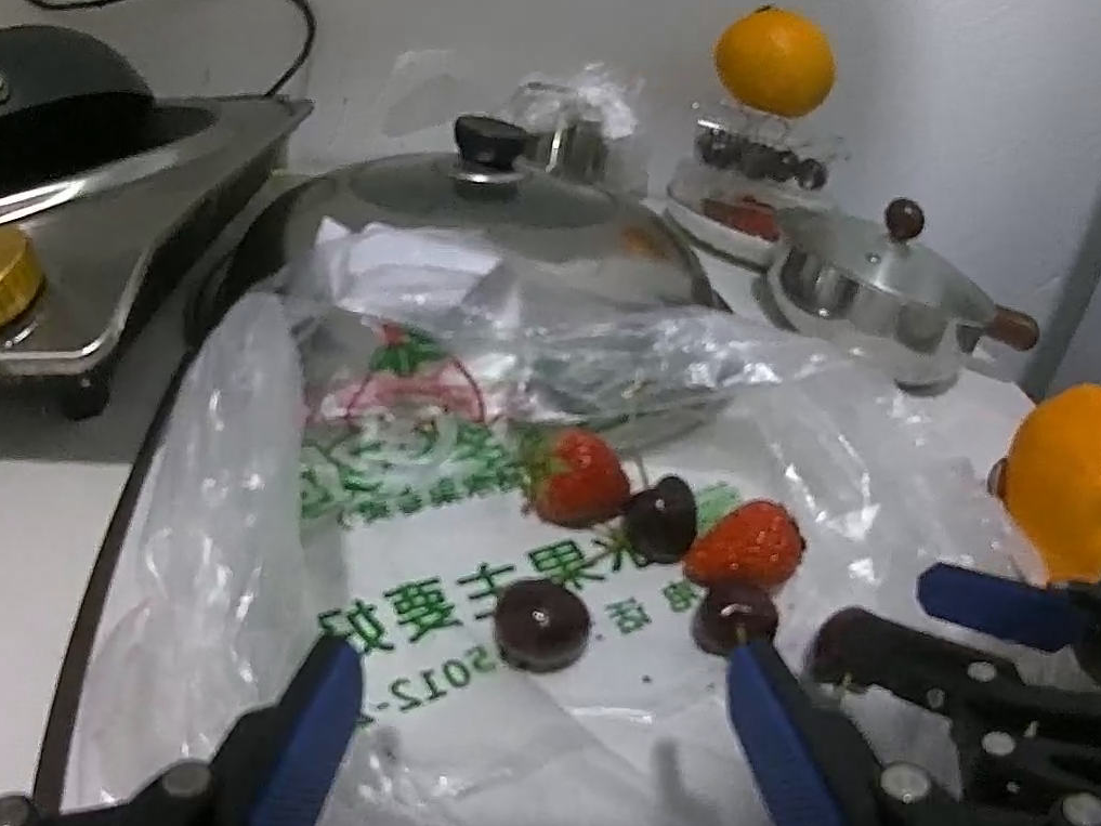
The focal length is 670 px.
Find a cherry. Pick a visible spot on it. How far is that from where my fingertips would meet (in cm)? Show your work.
Where the fingertips would meet: pixel (539, 655), depth: about 13.1 cm
Cherry: pixel (540, 625), depth: about 18.4 cm
Forward = object depth - fingertip depth = 18.4 - 13.1 = 5.3 cm
Right of the fingertips: about 0.0 cm
Down from the fingertips: about 0.5 cm
Distance = sqrt(forward^2 + right^2 + down^2) = sqrt(5.3^2 + 0.0^2 + 0.5^2) = 5.3 cm
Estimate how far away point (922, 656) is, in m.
0.14
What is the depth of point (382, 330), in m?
0.22
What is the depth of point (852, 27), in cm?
49.4
